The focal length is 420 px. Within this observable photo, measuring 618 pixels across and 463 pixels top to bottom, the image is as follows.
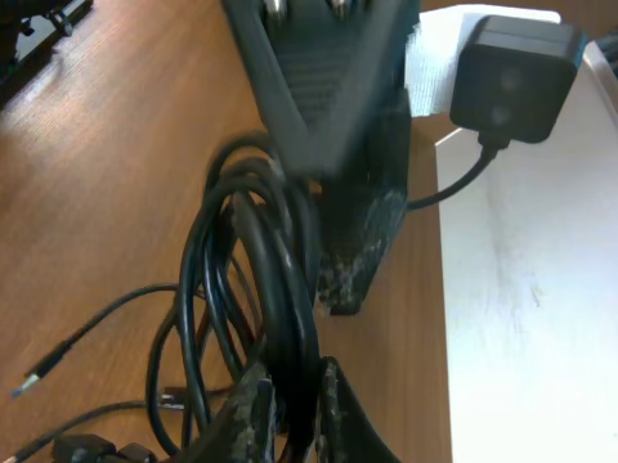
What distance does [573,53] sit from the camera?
0.158 meters

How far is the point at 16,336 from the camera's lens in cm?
35.3

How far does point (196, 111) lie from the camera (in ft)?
1.968

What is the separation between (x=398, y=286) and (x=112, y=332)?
0.485m

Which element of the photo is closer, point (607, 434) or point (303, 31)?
point (303, 31)

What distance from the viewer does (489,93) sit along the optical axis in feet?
0.589

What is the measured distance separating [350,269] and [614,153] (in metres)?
0.710

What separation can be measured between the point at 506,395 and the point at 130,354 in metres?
0.534

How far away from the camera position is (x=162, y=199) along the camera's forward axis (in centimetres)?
50.3

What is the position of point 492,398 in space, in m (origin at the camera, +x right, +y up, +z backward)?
(0.282, -0.256, -0.641)

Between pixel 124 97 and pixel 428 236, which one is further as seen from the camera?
pixel 428 236

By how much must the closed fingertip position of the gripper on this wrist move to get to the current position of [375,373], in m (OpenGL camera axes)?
(0.098, -0.173, -0.516)

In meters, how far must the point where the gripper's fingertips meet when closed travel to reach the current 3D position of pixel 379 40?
0.093

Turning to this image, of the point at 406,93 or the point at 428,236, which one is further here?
the point at 428,236

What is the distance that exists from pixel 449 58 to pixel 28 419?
1.317 ft

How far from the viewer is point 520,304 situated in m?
0.684

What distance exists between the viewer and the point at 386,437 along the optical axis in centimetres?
57.3

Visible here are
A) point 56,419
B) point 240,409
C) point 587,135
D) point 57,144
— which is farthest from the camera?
point 587,135

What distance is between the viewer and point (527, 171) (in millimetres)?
816

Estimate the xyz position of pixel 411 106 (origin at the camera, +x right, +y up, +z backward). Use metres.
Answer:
(0.049, 0.060, -0.200)

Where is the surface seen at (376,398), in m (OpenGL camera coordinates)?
(0.096, -0.236, -0.592)

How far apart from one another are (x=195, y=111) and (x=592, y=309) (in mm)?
635

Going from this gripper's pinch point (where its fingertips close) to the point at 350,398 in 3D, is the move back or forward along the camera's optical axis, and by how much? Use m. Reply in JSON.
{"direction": "back", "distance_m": 0.021}

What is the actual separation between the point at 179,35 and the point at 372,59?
0.631 meters

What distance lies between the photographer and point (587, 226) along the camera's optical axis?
2.166 ft

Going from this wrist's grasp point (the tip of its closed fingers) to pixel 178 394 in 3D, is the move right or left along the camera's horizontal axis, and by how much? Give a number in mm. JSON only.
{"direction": "left", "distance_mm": 130}

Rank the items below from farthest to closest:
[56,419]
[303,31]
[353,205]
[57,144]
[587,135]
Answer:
[587,135] → [57,144] → [56,419] → [353,205] → [303,31]
